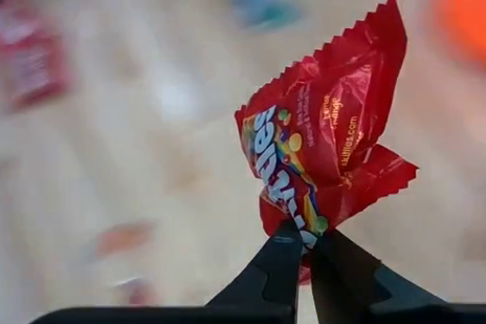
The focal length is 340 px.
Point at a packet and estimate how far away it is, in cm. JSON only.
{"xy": [311, 120], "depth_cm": 9.3}
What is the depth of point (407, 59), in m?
0.33
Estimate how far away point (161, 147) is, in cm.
33.8
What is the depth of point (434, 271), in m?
0.28
